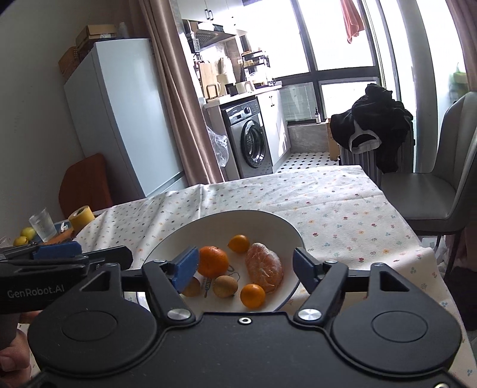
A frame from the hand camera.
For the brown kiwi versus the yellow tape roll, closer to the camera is the brown kiwi.
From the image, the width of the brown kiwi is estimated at 2.8 cm.
